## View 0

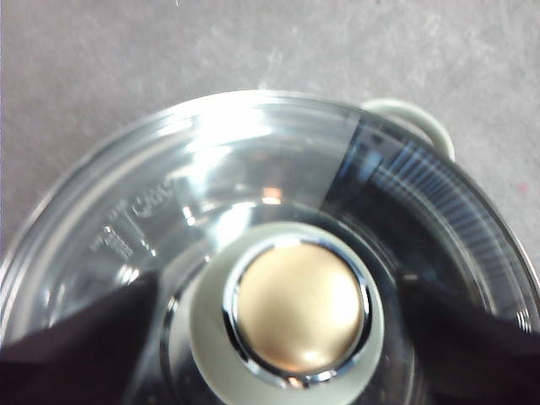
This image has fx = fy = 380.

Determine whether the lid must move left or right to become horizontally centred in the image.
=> right
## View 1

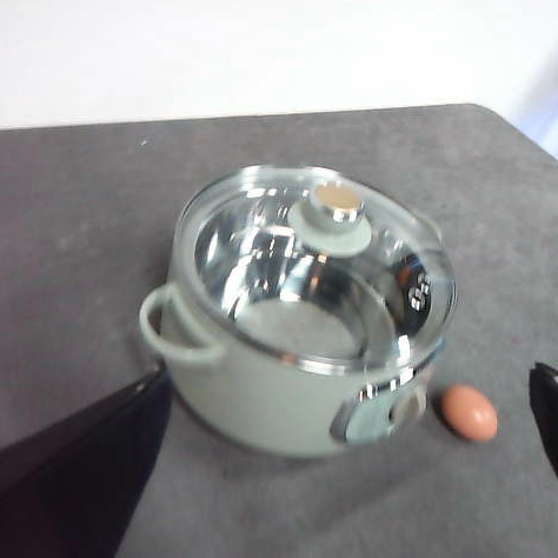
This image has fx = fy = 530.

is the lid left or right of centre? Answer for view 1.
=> right
